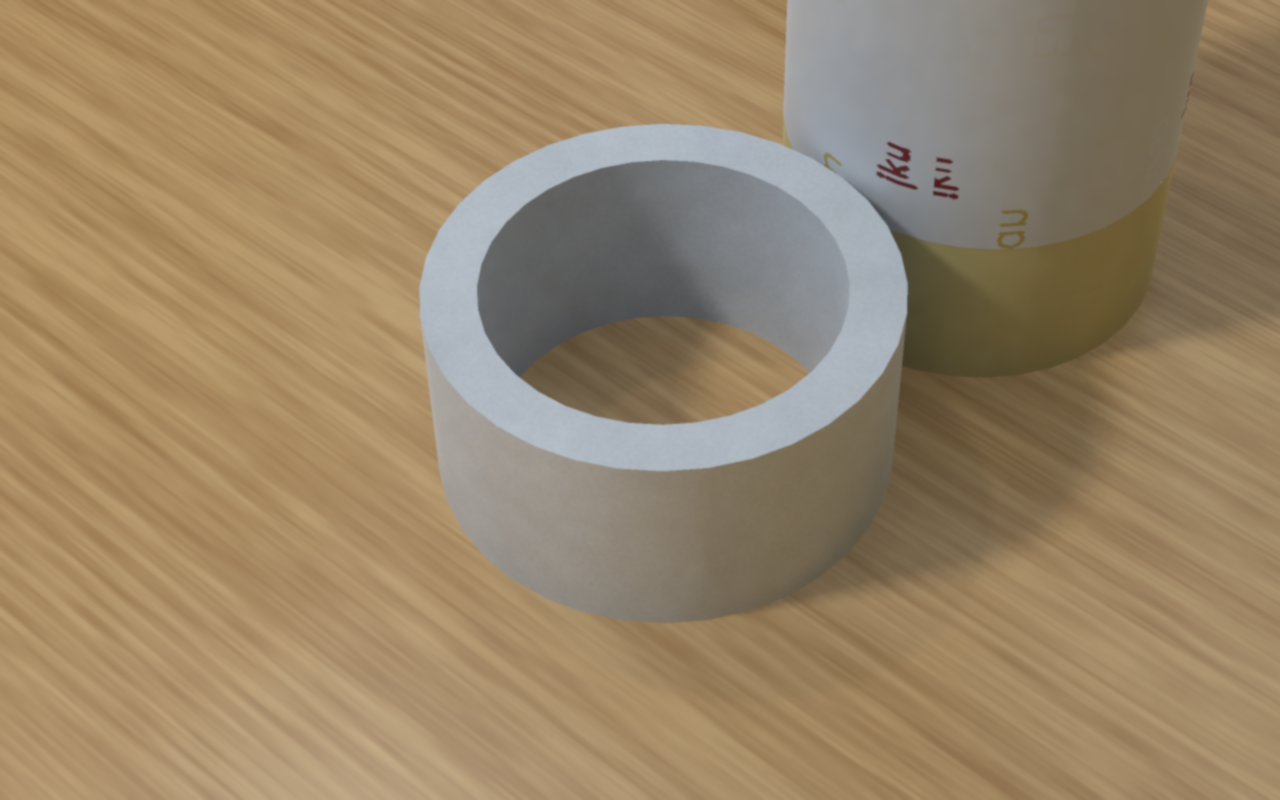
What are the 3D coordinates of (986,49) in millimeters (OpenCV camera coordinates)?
(67, -68, 453)

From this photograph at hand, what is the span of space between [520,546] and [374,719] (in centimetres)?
4.6

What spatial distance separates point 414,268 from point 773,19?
126 mm

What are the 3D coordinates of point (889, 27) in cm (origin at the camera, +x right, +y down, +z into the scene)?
(4.9, -7.3, 46.0)

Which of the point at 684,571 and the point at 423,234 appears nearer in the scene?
the point at 684,571

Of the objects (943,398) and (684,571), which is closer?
(684,571)

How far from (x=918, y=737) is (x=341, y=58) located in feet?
0.81

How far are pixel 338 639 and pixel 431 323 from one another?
6.8 cm

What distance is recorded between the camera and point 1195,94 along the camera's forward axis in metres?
0.59

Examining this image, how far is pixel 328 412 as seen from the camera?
51.9 cm

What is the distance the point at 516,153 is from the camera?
1.887ft

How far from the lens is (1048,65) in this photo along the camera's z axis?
456mm

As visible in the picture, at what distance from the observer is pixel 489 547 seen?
486 mm

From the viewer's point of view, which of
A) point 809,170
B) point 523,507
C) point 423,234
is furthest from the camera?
point 423,234

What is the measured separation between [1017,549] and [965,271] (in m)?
0.06

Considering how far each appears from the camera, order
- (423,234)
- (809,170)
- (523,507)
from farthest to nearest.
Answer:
1. (423,234)
2. (809,170)
3. (523,507)

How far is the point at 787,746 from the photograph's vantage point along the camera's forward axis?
45.7 centimetres

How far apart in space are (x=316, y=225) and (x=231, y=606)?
0.374 ft

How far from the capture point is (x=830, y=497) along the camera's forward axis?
1.535 feet

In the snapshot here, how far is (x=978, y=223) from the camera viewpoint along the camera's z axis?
48.7 centimetres

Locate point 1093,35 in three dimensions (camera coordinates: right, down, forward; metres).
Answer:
(0.088, -0.071, 0.452)

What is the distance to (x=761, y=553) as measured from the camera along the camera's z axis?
1.533 feet

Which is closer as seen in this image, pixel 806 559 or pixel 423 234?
pixel 806 559
